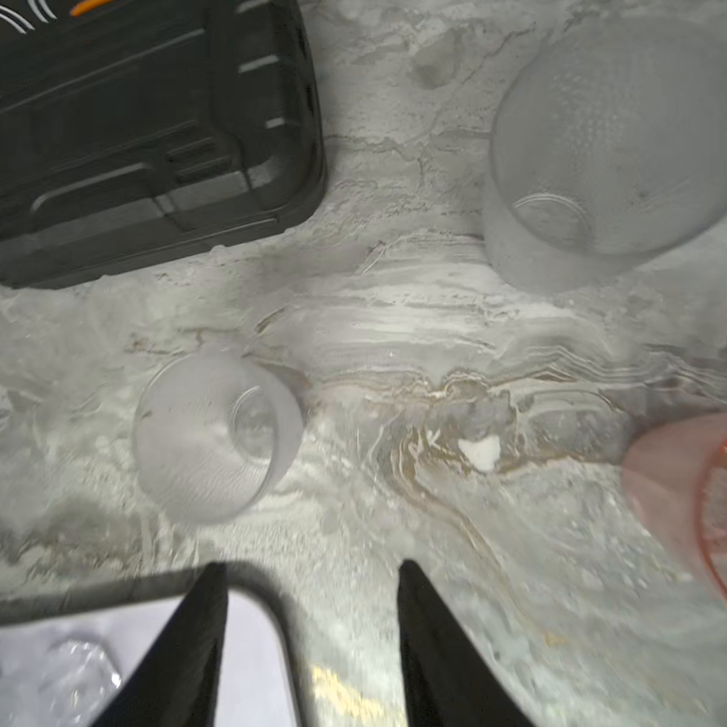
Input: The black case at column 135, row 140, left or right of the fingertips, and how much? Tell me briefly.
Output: Just about 10.1 cm to the left.
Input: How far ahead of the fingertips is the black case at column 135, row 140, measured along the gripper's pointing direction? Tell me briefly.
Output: About 18.8 cm.
